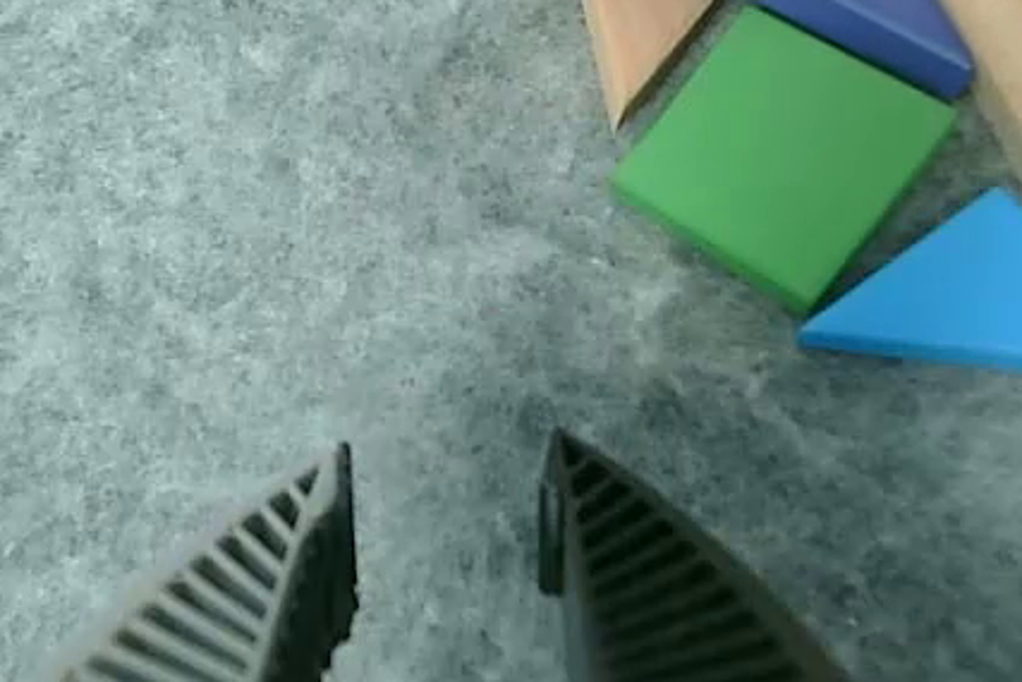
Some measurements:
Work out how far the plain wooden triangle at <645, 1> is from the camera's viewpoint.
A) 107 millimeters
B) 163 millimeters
B
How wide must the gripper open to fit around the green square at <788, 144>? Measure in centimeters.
3.2 centimeters.
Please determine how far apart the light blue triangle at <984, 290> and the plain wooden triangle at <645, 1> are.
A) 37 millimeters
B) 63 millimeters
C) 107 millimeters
B
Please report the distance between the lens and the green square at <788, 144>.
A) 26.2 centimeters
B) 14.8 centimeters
B
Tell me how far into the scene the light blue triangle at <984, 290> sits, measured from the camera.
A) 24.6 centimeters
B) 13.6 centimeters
B
